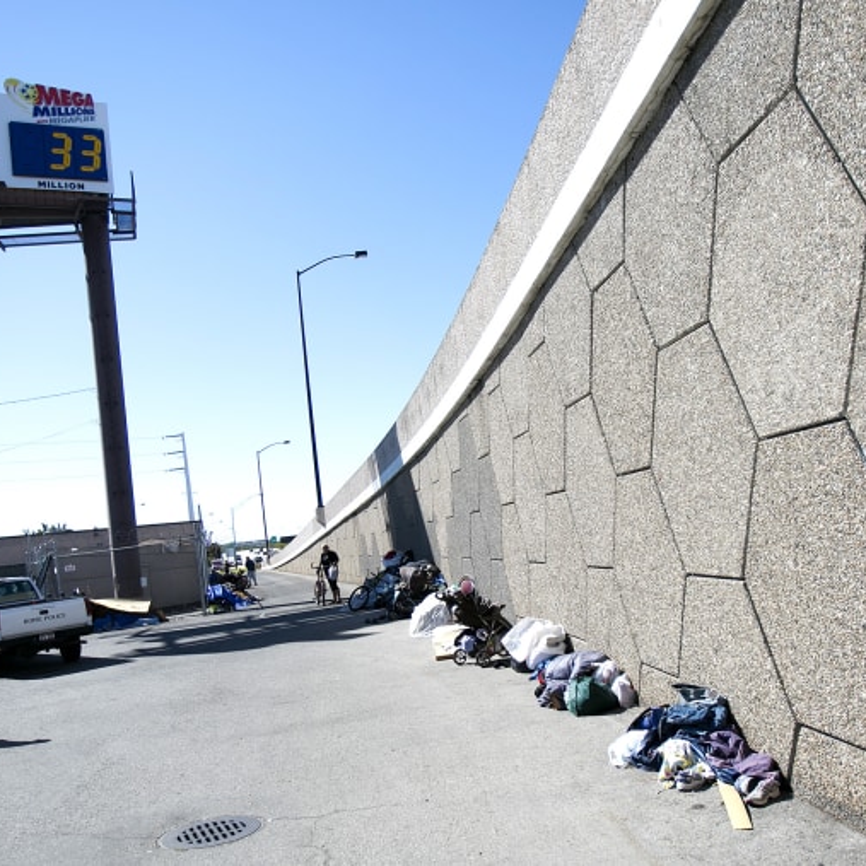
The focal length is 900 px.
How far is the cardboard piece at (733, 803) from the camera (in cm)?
485.9
